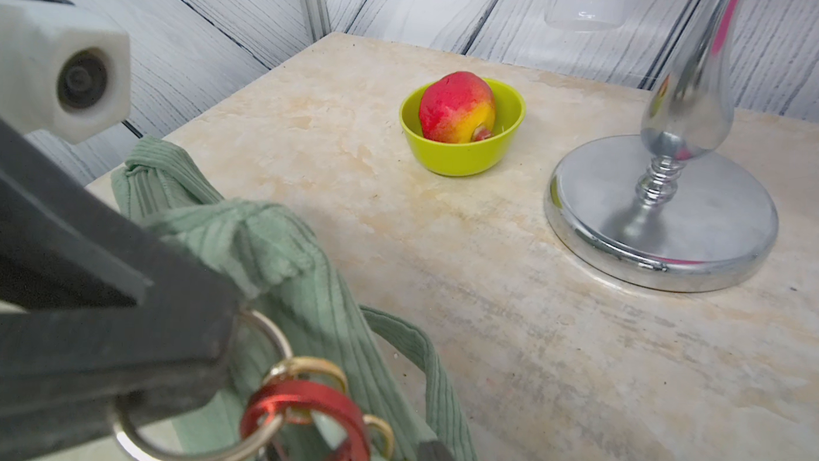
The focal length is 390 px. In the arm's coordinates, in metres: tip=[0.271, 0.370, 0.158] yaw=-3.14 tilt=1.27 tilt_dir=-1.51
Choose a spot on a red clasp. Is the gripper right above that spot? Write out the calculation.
Red clasp: at (307, 393)
Going straight down, the gripper lands at: (355, 445)
Gap right in the image: about -0.004 m
Gap up in the image: about -0.001 m
Image right, in the arm's axes = (cos(yaw), sin(yaw)) = (cos(-3.14), sin(-3.14)) = (-1.000, -0.002)
Image up, in the arm's axes = (-sin(yaw), cos(yaw)) = (0.002, -1.000)
Move = gap right * image right + gap up * image up = -0.004 * (-1.000, -0.002) + (-0.001) * (0.002, -1.000) = (0.004, 0.001) m
New position = tip + move = (0.271, 0.370) + (0.004, 0.001) = (0.275, 0.371) m
Distance to move = sqrt(0.004^2 + 0.001^2) = 0.004 m
Lined up (within 0.02 m)? 0.004 < 0.02, so yes
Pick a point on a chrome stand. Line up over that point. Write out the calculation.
Chrome stand: at (661, 220)
Going straight down, the gripper lands at: (355, 445)
Gap right in the image: about 0.193 m
Gap up in the image: about 0.166 m
Image right, in the arm's axes = (cos(yaw), sin(yaw)) = (cos(-3.14), sin(-3.14)) = (-1.000, -0.002)
Image up, in the arm's axes = (-sin(yaw), cos(yaw)) = (0.002, -1.000)
Move = gap right * image right + gap up * image up = 0.193 * (-1.000, -0.002) + 0.166 * (0.002, -1.000) = (-0.193, -0.166) m
New position = tip + move = (0.271, 0.370) + (-0.193, -0.166) = (0.078, 0.204) m
Distance to move = sqrt((-0.193)^2 + (-0.166)^2) = 0.255 m
Lined up already (within 0.02 m)? 0.255 >= 0.02, so no
